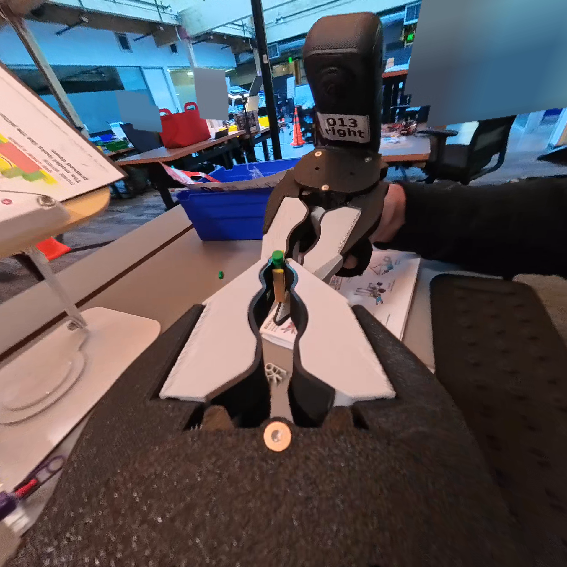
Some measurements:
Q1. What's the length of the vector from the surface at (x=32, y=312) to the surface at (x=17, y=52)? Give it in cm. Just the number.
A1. 809.7

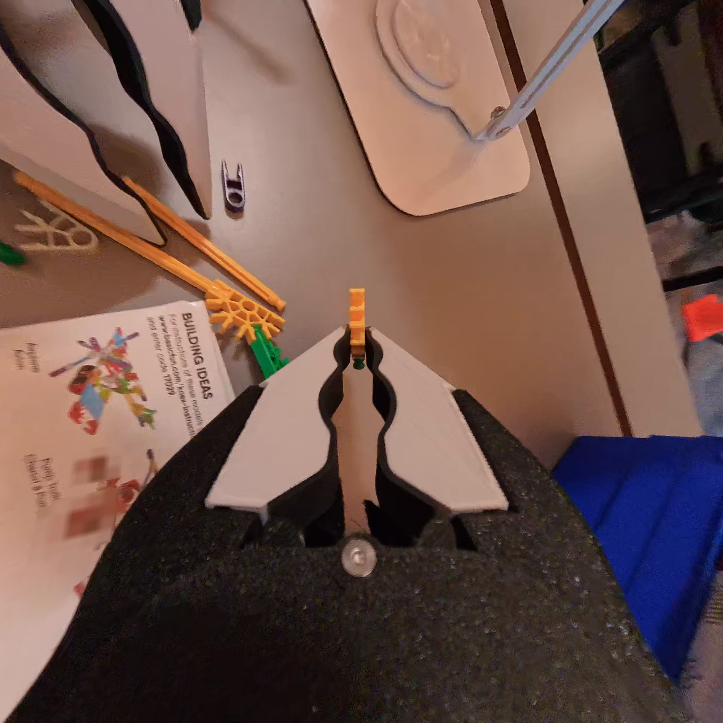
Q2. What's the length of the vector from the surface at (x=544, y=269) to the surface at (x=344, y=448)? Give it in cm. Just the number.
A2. 23.8

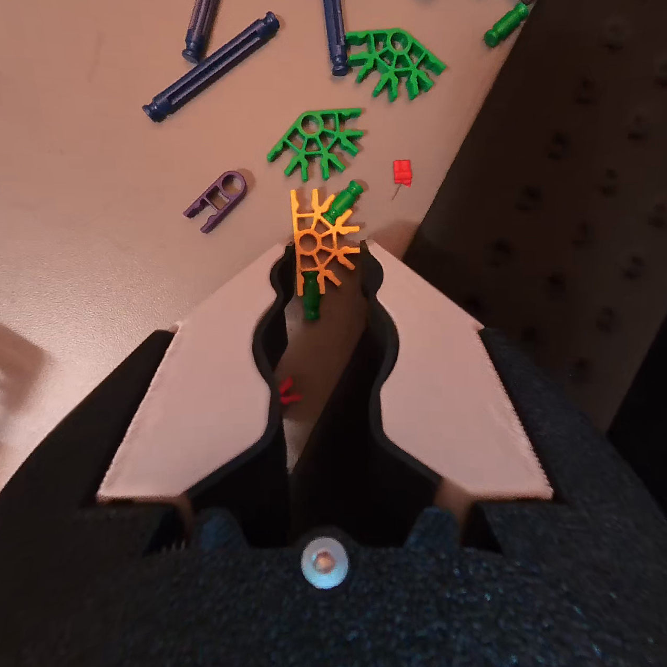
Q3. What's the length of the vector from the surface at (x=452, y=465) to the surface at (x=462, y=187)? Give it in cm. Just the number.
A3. 10.8

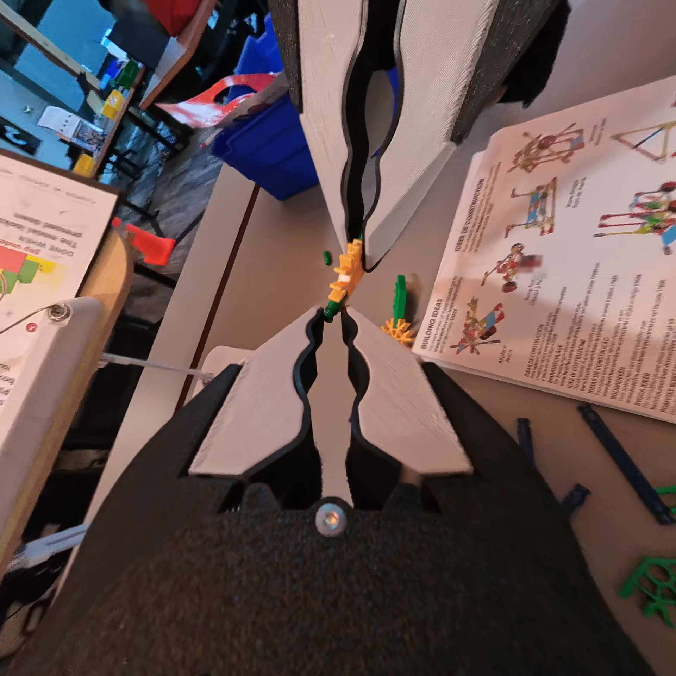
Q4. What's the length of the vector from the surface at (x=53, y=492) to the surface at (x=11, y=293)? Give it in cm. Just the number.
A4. 193.3

